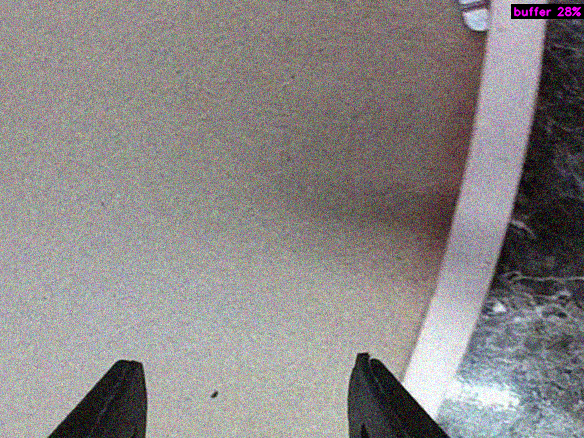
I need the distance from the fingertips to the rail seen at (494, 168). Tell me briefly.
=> approx 8.7 cm
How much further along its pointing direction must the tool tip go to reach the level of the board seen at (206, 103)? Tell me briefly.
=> About 8.6 cm along the axis.
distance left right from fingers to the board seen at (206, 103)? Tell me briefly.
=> From here, 1.5 cm to the left.
